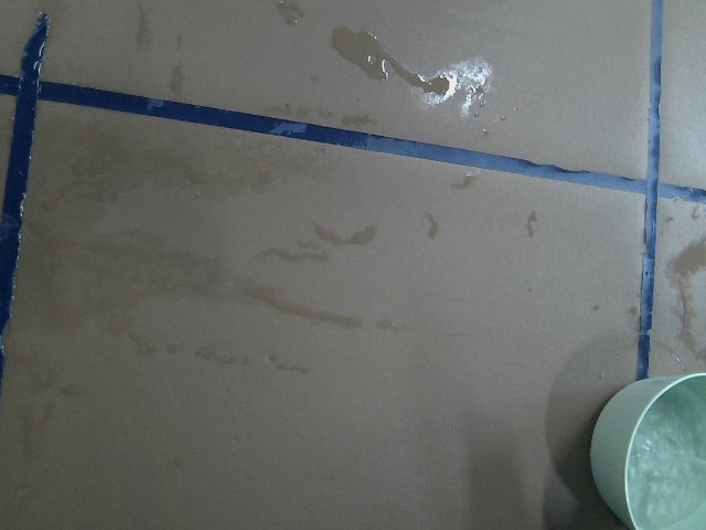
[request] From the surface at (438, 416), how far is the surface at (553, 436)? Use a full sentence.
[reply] From the surface at (438, 416) to the surface at (553, 436) it is 0.084m.
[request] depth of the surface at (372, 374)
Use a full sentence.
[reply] In this image, the depth of the surface at (372, 374) is roughly 0.309m.
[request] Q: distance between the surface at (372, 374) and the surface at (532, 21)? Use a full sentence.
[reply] A straight line from the surface at (372, 374) to the surface at (532, 21) would be 0.257m long.
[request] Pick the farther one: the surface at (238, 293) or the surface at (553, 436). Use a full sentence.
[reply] From the camera's viewpoint, the farther of the surface at (238, 293) and the surface at (553, 436) is the surface at (553, 436).
